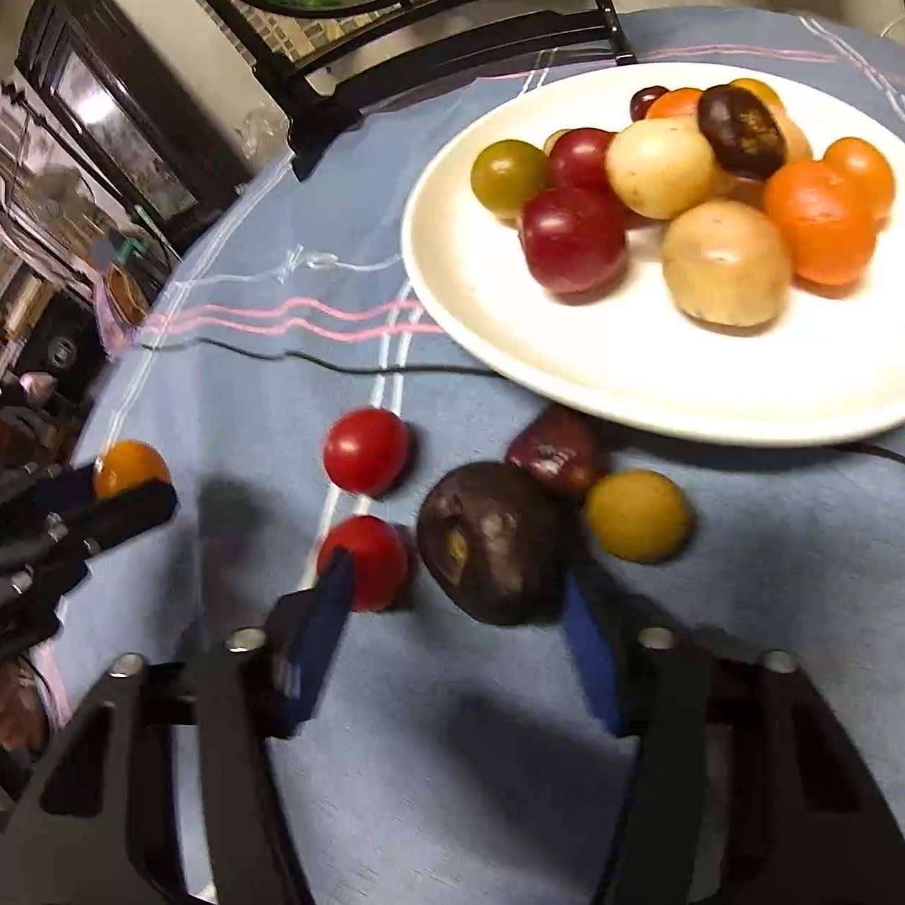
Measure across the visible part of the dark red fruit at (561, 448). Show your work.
Real size ~ 2.6 cm
Edges: (525, 427), (603, 474)
Apparent size = sqrt((603 - 525)**2 + (474 - 427)**2) = 91 px
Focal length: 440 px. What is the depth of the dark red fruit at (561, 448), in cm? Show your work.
Distance from the camera = focal length * real size / apparent size = 440 * 2.6 / 91 = 12.6 cm
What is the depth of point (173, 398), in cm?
27.2
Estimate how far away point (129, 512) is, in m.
0.12
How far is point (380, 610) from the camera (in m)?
0.14
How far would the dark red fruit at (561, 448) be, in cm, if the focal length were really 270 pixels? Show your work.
Distance from the camera = focal length * real size / apparent size = 270 * 2.6 / 91 = 7.7 cm
